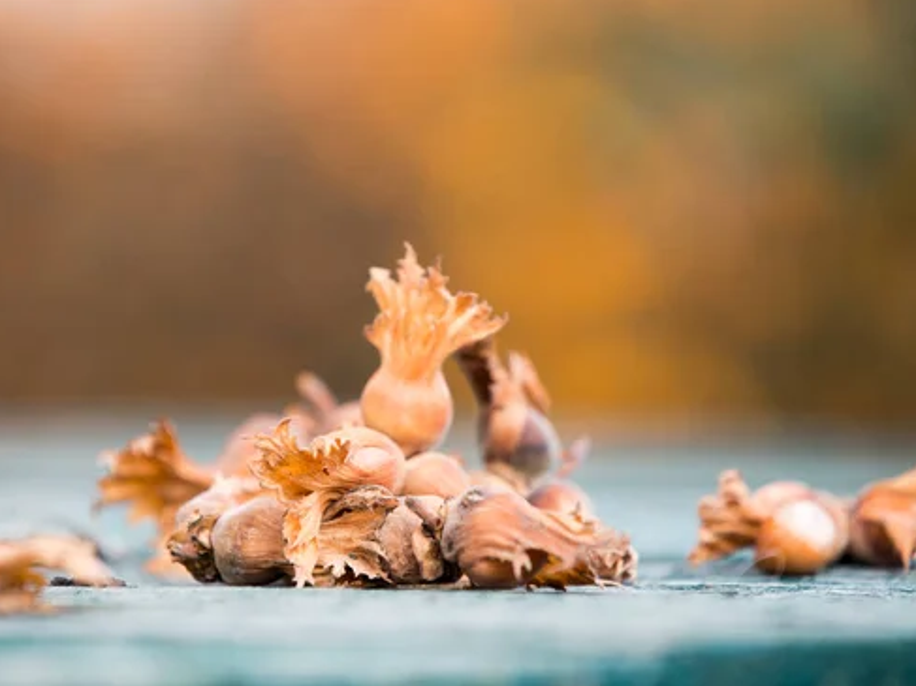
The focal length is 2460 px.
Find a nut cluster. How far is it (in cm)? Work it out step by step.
Location: (382, 472)
Opposite edges: (100, 498), (582, 453)
Apparent span = √((582 - 100)² + (498 - 453)²) = 484 px
True span ≈ 10.2 cm
Distance = focal length × true span / apparent span = 2460 × 10.2 / 484 = 51.8 cm
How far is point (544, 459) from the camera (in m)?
0.584
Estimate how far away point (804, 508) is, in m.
0.595
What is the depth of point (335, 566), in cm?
50.0
